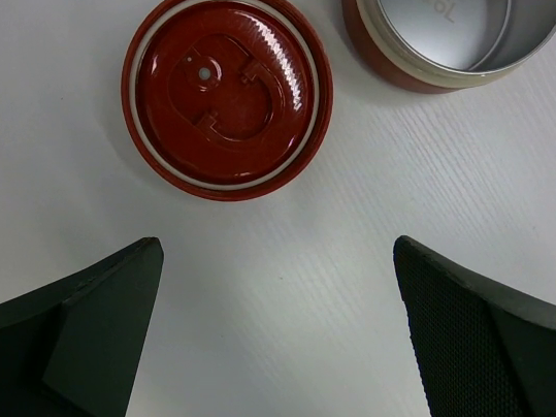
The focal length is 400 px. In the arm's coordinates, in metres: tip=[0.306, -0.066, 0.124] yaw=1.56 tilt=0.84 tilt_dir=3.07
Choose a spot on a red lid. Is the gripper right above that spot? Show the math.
Red lid: pixel (228, 81)
Where the gripper would land: (265, 220)
Gap right in the picture: about -0.022 m
Gap up in the picture: about 0.082 m
Picture right, in the arm's axes = (cos(yaw), sin(yaw)) = (cos(1.56), sin(1.56)) = (0.011, 1.000)
Picture up, in the arm's axes = (-sin(yaw), cos(yaw)) = (-1.000, 0.011)
Move = gap right * picture right + gap up * picture up = -0.022 * (0.011, 1.000) + 0.082 * (-1.000, 0.011) = (-0.082, -0.021) m
New position = tip + move = (0.306, -0.066) + (-0.082, -0.021) = (0.224, -0.087) m
Length of the move = sqrt((-0.082)^2 + (-0.021)^2) = 0.085 m
Lined up (within 0.02 m)? 0.085 >= 0.02, so no
